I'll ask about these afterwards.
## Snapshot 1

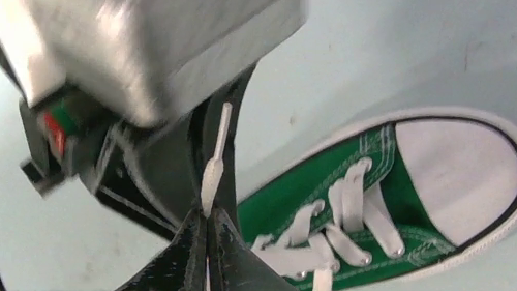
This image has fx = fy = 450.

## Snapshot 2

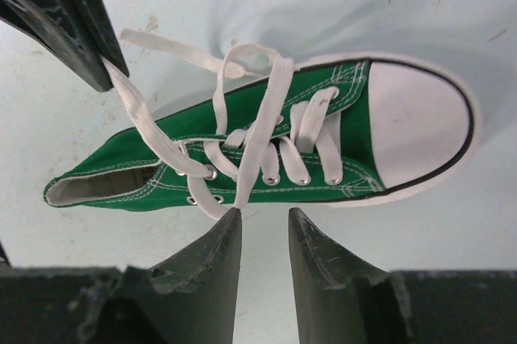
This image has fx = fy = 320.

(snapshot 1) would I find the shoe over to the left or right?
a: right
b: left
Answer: a: right
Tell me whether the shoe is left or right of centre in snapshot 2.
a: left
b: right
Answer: b: right
